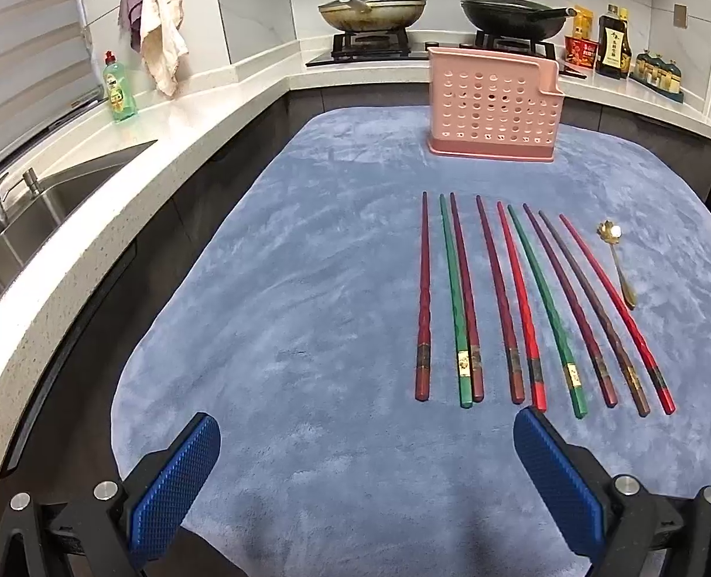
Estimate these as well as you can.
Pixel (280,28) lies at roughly 100.3 cm from the camera.
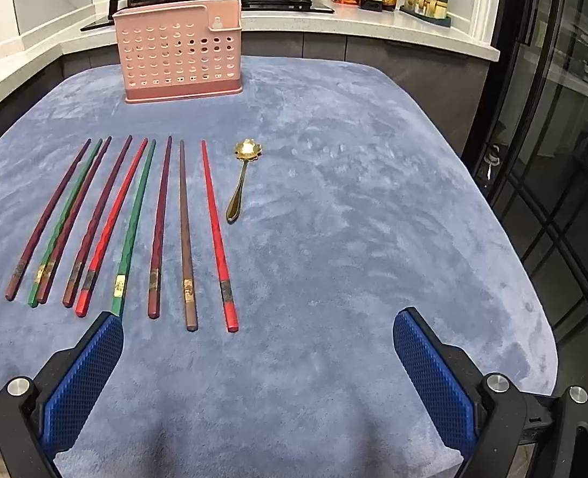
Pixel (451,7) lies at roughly 95.3 cm from the camera.
